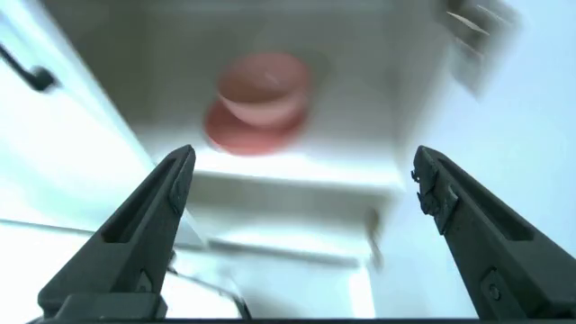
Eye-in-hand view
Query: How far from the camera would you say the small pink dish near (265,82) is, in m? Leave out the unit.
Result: 0.499
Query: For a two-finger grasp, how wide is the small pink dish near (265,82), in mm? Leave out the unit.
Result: 135
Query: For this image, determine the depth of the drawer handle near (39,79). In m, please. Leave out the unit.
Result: 0.293
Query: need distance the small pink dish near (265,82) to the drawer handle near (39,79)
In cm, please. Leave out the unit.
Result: 30.1
